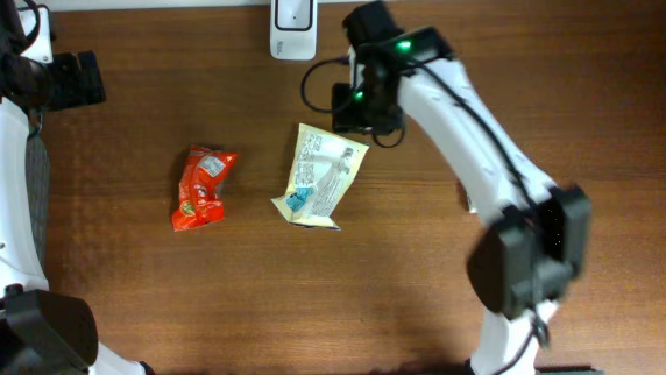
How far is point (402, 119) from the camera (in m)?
0.75
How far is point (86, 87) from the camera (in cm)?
68.1
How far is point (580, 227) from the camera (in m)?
0.47
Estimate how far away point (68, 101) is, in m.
0.66
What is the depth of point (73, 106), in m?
0.67
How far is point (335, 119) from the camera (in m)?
0.73
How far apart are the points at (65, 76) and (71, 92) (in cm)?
2.1
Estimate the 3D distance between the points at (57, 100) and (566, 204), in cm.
57.7
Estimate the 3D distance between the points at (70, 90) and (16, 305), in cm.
33.1
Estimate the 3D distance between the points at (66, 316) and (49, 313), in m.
0.04
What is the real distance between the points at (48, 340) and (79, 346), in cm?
4.0
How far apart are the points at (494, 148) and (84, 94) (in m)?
0.49
